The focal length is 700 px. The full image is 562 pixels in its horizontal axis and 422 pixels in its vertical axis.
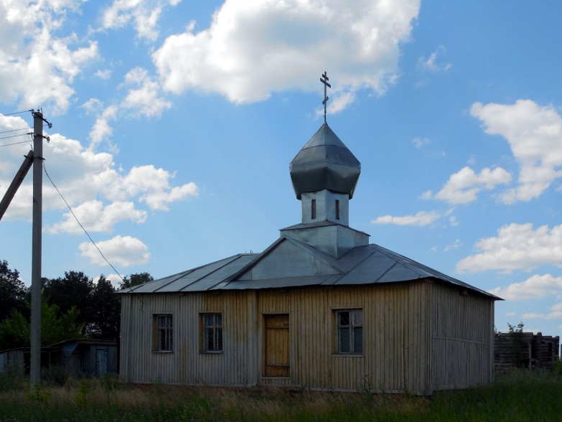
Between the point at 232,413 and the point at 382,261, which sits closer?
the point at 232,413

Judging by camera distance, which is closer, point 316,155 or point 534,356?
point 316,155

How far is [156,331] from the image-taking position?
21364mm

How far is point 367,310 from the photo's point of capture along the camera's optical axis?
17.5 m

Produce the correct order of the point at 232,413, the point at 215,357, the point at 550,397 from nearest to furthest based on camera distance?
the point at 232,413 → the point at 550,397 → the point at 215,357

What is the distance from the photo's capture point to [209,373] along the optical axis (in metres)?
19.9

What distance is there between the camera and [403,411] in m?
13.9

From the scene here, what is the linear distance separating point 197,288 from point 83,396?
5.55m

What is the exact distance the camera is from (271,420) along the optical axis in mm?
13088

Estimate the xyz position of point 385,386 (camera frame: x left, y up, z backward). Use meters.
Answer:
(-2.50, -4.21, -16.79)

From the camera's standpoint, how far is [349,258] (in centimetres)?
1980

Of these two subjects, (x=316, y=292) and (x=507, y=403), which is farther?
(x=316, y=292)

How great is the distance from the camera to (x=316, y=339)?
18.2m

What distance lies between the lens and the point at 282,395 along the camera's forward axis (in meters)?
17.9

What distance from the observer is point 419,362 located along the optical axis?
1640 cm

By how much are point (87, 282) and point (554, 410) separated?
38.6 m

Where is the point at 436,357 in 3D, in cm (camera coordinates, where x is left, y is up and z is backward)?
(-374, -352, -1686)

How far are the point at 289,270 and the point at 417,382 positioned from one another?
486 centimetres

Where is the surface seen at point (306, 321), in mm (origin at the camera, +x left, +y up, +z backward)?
(-681, -2921, -18460)

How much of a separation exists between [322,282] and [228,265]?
5.11 metres

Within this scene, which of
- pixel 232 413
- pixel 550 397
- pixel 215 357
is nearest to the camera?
pixel 232 413

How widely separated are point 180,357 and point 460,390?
7999 millimetres

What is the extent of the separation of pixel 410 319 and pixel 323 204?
5596 mm
